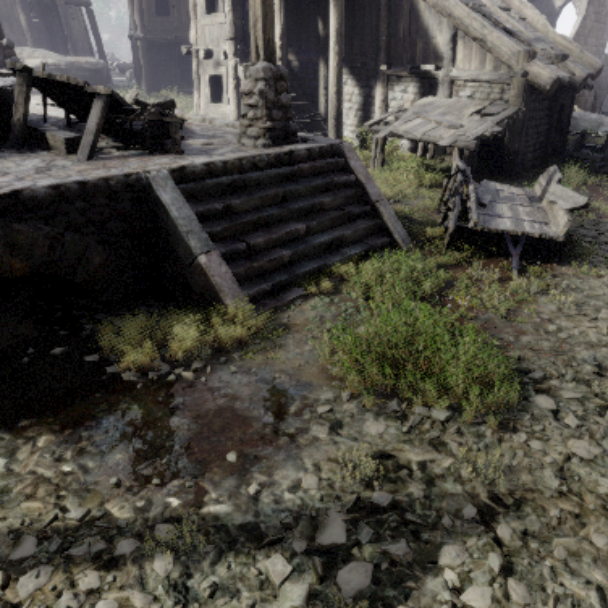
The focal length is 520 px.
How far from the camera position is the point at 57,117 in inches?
457

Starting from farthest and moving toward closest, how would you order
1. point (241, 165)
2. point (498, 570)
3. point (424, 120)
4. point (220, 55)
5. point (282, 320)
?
point (220, 55), point (424, 120), point (241, 165), point (282, 320), point (498, 570)

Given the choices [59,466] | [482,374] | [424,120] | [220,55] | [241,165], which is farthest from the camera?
[220,55]

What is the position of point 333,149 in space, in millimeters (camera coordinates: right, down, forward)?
(579, -2649, 9189)

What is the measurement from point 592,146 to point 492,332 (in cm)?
1581

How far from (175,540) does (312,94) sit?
60.4 ft

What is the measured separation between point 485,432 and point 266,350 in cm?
266

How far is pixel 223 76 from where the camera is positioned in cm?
1949

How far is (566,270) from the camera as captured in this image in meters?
8.22

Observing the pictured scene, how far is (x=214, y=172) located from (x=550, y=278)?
538 centimetres

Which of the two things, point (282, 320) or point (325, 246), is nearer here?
point (282, 320)

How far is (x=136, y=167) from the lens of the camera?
7.02 meters

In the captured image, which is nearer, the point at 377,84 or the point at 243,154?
the point at 243,154

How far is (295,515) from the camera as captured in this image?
3.85 meters

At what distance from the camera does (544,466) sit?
4179 millimetres

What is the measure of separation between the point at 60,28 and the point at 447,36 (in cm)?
2906

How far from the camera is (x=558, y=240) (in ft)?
26.6

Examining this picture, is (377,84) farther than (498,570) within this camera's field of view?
Yes

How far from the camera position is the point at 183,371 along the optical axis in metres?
5.70

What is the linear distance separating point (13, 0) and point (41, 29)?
2115 millimetres

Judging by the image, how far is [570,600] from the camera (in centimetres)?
307

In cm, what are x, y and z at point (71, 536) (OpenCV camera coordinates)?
(-160, 165, 380)

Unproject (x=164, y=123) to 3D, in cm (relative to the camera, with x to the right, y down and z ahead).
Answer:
(-235, -311, 972)
